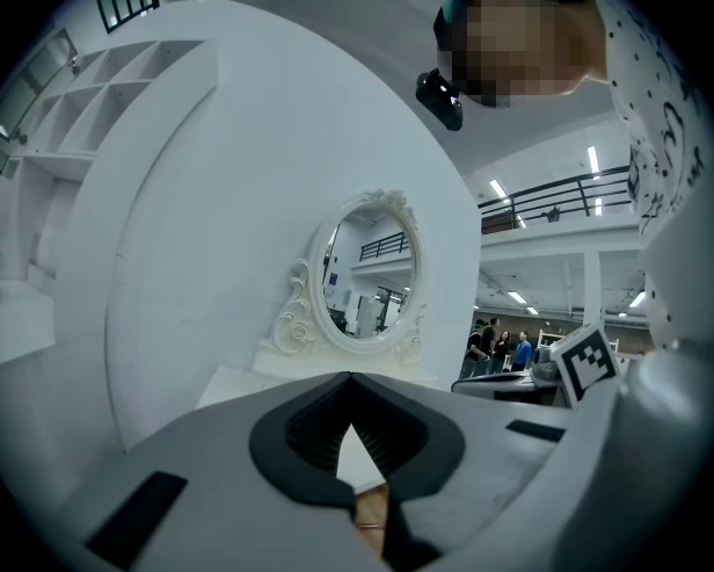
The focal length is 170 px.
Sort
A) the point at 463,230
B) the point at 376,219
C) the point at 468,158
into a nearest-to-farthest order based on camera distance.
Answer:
1. the point at 376,219
2. the point at 463,230
3. the point at 468,158

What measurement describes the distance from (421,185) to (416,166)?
4.64 inches

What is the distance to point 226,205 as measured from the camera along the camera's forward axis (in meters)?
0.48

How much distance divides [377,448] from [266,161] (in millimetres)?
802

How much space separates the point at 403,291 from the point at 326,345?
0.43 meters

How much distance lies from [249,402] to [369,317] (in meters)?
0.68

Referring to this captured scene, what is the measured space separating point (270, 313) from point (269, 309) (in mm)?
17

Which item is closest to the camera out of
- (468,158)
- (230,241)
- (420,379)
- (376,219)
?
(230,241)

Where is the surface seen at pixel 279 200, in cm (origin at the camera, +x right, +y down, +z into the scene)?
(-27.5, -31.1, 56.3)

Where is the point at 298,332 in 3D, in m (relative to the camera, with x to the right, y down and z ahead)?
(-0.192, 0.153, 0.546)

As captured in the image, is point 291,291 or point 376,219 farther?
point 376,219

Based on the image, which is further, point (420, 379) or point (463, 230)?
point (463, 230)

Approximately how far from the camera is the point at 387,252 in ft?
2.55

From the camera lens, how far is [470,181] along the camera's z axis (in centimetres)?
391.3

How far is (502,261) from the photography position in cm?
259.0

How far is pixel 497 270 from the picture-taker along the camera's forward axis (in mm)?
3231

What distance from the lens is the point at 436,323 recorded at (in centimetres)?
90.5

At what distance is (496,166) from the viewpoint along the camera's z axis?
3.03m

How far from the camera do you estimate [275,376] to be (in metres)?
0.41

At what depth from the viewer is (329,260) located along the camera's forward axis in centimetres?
64.4

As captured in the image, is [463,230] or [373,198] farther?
[463,230]

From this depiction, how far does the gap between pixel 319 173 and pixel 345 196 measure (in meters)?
0.14

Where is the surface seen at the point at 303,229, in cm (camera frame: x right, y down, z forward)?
(-19.5, -20.7, 60.3)
